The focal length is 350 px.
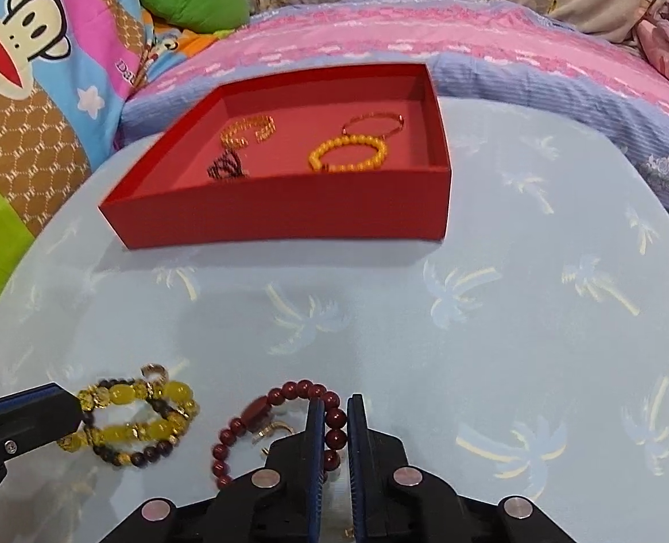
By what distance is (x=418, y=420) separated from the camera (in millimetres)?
140

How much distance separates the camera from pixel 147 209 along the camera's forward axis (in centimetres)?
21.8

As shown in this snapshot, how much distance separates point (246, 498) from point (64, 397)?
0.322 ft

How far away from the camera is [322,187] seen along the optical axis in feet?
0.626

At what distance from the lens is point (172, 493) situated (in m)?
0.129

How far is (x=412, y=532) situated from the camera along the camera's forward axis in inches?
2.35

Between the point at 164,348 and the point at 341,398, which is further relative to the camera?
the point at 164,348

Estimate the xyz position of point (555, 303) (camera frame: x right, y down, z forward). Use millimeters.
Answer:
(120, 14, 167)

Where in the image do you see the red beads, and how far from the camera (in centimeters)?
(335, 438), 11.2 centimeters

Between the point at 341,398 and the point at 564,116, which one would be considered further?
the point at 564,116

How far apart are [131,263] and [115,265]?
19 mm

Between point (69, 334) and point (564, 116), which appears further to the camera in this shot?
point (564, 116)

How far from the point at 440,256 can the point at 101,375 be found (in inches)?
8.60

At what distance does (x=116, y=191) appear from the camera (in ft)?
0.782

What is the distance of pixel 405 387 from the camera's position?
0.497 ft

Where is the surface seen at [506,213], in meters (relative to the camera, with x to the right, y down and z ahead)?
(0.115, -0.042, 0.219)

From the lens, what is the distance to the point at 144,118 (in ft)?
1.571

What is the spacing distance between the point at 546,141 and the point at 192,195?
1.021ft
